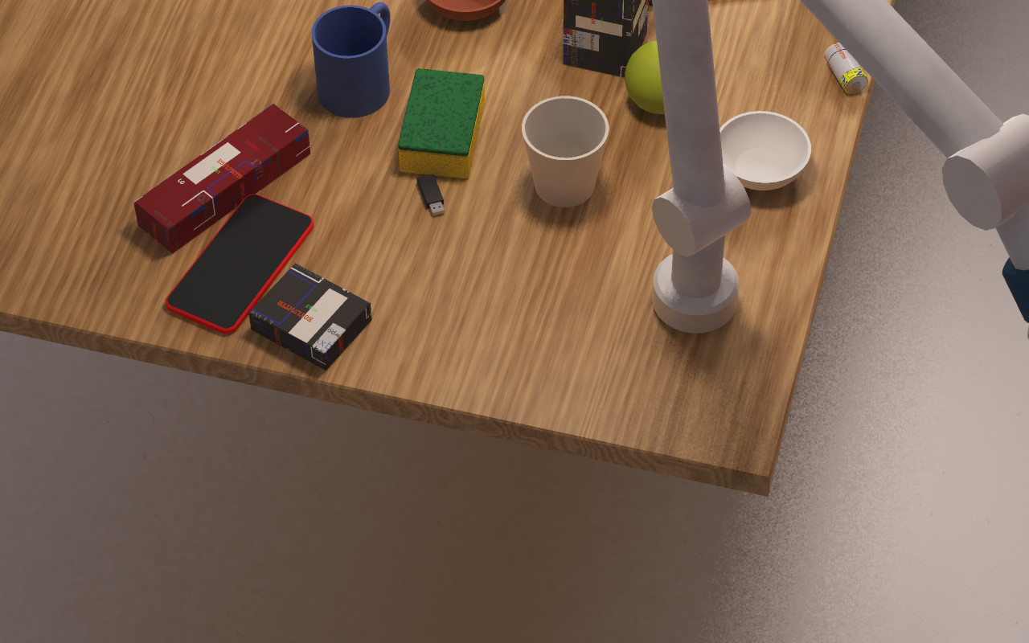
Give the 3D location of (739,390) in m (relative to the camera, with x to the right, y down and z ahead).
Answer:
(0.207, 0.063, 2.379)

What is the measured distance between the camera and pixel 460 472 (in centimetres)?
307.9

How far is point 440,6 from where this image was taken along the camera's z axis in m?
2.645

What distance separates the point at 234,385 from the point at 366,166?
680 mm

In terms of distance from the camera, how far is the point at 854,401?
3.140 m

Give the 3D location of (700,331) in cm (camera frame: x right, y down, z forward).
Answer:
(17.4, 0.9, 241.4)

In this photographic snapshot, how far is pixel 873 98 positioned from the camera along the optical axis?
11.325 ft

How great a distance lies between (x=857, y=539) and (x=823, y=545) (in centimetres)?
4.1

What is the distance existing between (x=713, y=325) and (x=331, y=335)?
35.5cm

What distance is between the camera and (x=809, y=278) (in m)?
2.461

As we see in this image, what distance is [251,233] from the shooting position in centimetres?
249.1

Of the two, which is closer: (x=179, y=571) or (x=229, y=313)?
(x=229, y=313)

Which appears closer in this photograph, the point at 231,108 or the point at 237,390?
the point at 231,108

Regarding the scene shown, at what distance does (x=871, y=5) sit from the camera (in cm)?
192.7

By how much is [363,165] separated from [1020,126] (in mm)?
859

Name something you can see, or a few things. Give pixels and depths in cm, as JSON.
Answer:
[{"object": "sponge", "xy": [441, 123], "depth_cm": 253.6}, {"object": "battery", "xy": [846, 69], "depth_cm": 259.8}]

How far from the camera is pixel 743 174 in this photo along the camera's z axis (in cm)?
253.8

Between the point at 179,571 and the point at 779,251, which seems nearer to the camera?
the point at 779,251
